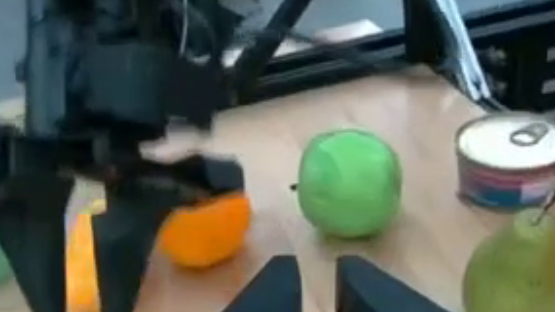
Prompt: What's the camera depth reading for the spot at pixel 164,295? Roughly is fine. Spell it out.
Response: Four hundred fifty millimetres.

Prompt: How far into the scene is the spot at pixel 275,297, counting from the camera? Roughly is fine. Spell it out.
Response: Eighty-seven millimetres.

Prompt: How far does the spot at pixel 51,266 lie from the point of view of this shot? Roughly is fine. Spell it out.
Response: Two hundred seventy-six millimetres.

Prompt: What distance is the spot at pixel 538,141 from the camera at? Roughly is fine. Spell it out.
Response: Four hundred eighty-one millimetres.

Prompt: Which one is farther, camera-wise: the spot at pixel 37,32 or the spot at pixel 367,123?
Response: The spot at pixel 367,123.

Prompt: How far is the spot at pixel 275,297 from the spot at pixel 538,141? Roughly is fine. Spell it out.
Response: Four hundred forty-one millimetres.

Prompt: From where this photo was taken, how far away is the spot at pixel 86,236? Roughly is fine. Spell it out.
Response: Four hundred thirty-nine millimetres.

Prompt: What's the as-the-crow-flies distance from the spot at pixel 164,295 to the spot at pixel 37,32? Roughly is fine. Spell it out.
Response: Two hundred nineteen millimetres.

